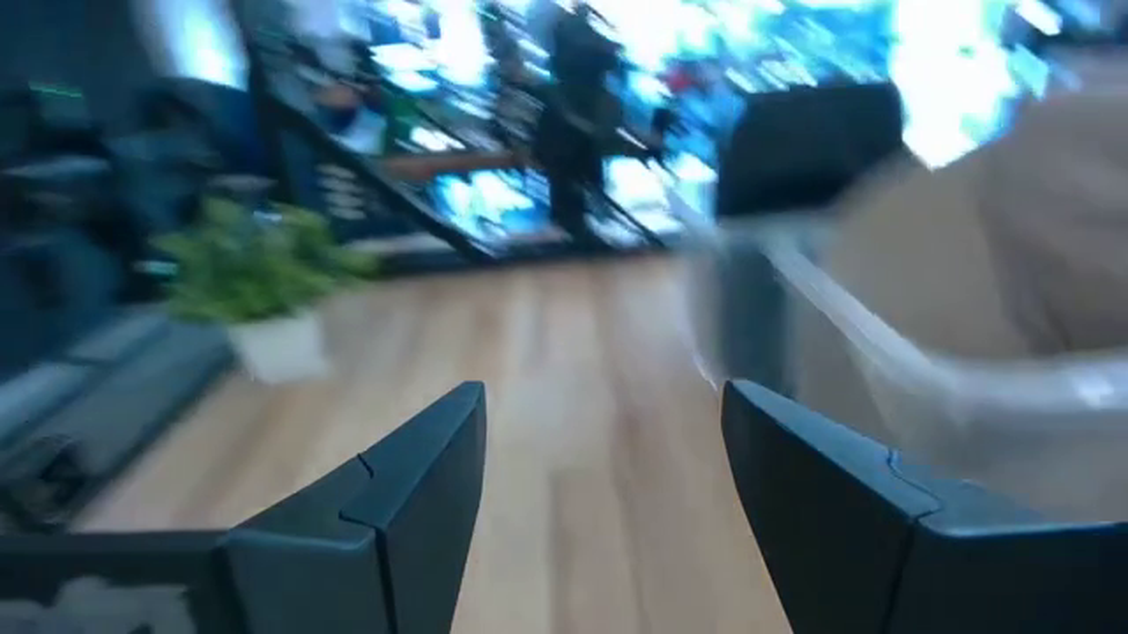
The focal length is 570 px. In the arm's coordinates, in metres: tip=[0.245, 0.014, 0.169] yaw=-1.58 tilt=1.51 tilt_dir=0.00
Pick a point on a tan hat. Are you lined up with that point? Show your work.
Tan hat: at (1040, 229)
Where the gripper would land if lowered straight down: below the image
Gap right in the image: about 0.200 m
Gap up in the image: about 0.153 m
Image right, in the arm's axes = (cos(yaw), sin(yaw)) = (cos(-1.58), sin(-1.58)) = (-0.009, -1.000)
Image up, in the arm's axes = (-sin(yaw), cos(yaw)) = (1.000, -0.009)
Move = gap right * image right + gap up * image up = 0.200 * (-0.009, -1.000) + 0.153 * (1.000, -0.009) = (0.151, -0.201) m
Goal = tip + move = (0.245, 0.014) + (0.151, -0.201) = (0.396, -0.187) m
Length of the move = sqrt(0.151^2 + (-0.201)^2) = 0.251 m
Lined up (within 0.02 m)? 0.251 >= 0.02, so no
